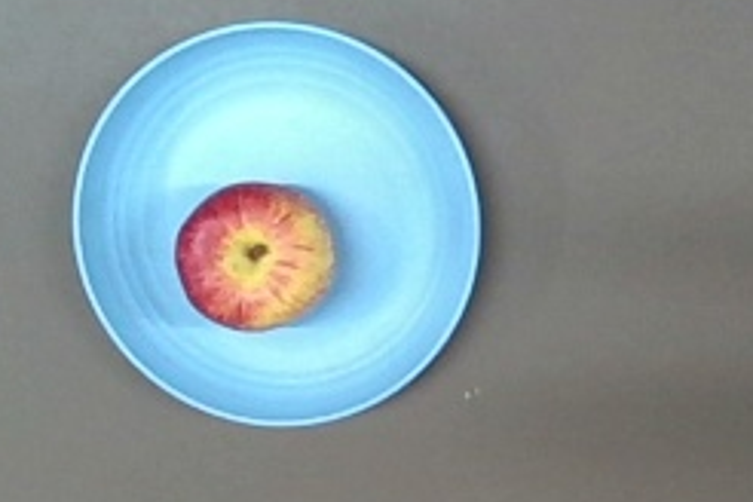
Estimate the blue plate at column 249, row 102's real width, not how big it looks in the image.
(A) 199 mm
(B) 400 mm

A

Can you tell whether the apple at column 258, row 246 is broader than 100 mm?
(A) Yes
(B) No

B

